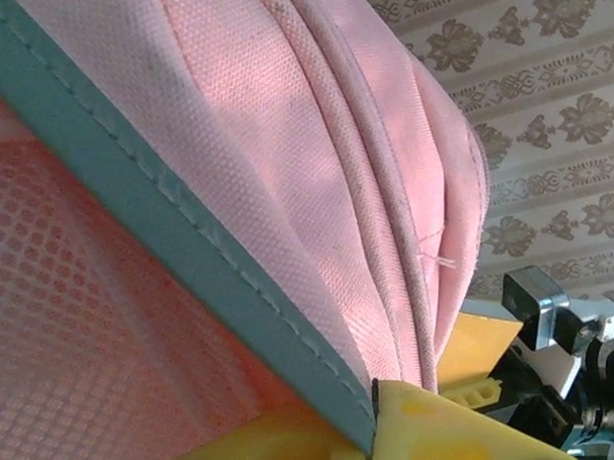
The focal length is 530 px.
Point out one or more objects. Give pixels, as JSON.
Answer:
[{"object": "bag", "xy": [263, 91]}]

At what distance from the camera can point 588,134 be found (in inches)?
25.36

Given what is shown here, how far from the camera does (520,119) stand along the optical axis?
2.187 ft

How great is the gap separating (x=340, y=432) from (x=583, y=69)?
2.224 feet

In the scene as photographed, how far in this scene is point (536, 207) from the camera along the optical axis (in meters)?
0.711

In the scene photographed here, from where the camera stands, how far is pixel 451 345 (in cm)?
30.2

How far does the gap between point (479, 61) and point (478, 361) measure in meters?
0.466

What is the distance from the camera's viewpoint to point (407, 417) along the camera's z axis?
0.249ft

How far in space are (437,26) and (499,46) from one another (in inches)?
3.28

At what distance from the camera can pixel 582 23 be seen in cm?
59.3

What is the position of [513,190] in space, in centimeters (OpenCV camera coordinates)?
(28.9, -5.6, 71.1)

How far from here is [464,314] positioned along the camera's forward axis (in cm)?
29.1

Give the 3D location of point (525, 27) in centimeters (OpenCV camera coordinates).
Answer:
(26.9, -25.0, 61.6)

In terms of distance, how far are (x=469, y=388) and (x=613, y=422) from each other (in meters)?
0.120

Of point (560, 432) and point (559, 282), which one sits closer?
point (560, 432)

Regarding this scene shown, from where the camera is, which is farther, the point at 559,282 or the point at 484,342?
the point at 559,282

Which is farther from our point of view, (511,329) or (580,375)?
(580,375)

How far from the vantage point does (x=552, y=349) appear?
32.9 cm
